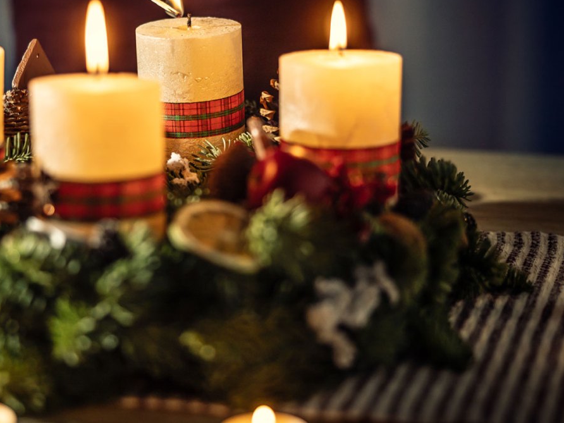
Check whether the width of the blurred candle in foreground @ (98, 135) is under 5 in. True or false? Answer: true
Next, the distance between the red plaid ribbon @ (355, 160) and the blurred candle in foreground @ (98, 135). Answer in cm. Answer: 16.1 cm
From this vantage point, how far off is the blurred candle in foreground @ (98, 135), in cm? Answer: 73.4 cm
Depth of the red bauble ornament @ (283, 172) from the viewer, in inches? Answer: 29.8 in
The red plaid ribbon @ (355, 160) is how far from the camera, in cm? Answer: 81.6 cm
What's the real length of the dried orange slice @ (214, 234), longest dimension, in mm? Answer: 48 mm
